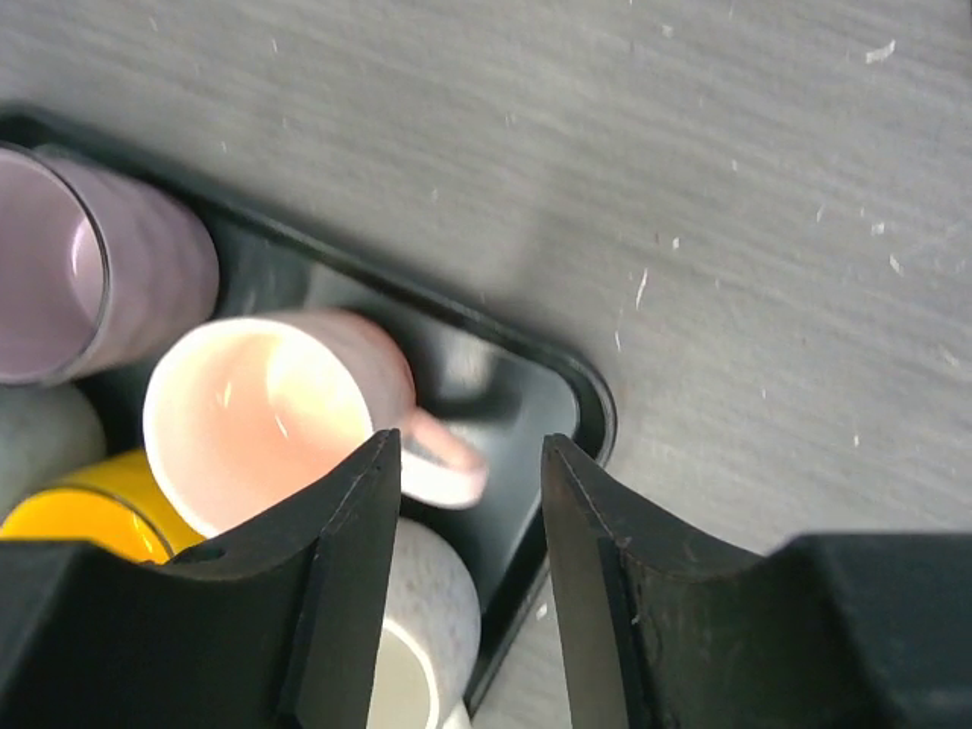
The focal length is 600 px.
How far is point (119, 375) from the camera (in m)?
0.303
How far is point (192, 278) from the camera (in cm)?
26.8
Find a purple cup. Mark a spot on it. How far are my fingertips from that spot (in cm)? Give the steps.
Where the fingertips would meet: at (469, 442), depth ≈ 14.9 cm
Purple cup: at (110, 266), depth ≈ 21.7 cm
Ahead = object depth - fingertip depth = 21.7 - 14.9 = 6.8 cm
Right of the fingertips ≈ -13.3 cm
Down from the fingertips ≈ -5.6 cm
Straight-line distance = √(ahead² + right² + down²) = √(6.8² + (-13.3)² + (-5.6)²) = 16.0 cm
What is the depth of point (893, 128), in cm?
25.2
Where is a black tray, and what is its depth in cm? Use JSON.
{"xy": [508, 388], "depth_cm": 28.9}
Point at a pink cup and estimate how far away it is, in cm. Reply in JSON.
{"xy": [258, 401], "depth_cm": 25.2}
